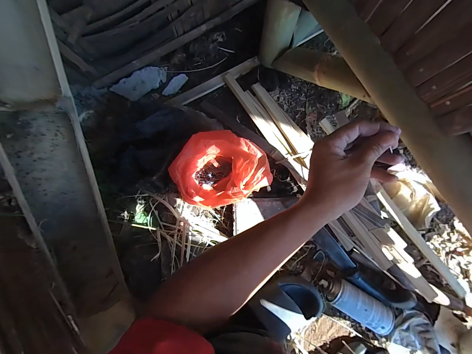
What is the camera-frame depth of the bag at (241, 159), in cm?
48.0
